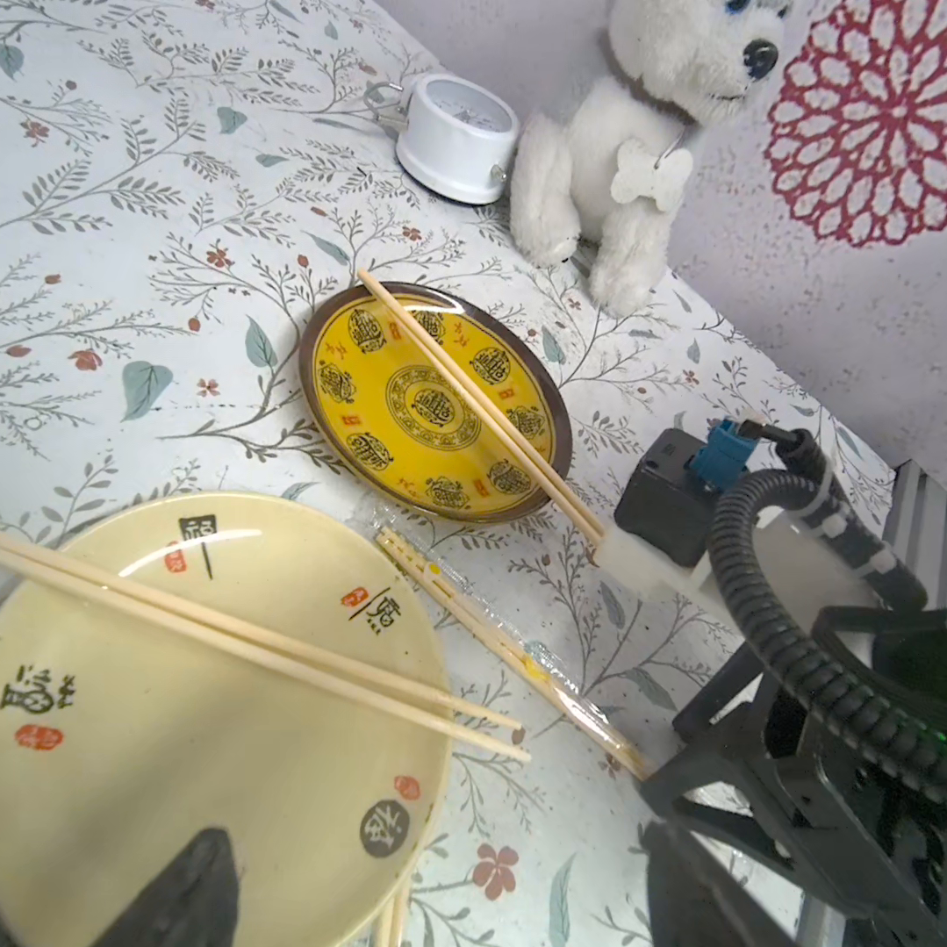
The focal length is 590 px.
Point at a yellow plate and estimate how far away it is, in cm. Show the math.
Pixel: (554, 430)
Opposite edges: (303, 339), (567, 467)
Size in pixels = √((567 − 303)² + (467 − 339)²) = 293 px
Real size ≈ 14.9 cm
Distance = focal length × real size ÷ size in pixels = 590 × 14.9 ÷ 293 = 30.0 cm
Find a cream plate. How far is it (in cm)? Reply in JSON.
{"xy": [204, 777], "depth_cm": 18.8}
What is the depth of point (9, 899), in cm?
14.7
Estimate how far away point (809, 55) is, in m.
0.439
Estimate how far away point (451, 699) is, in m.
0.225
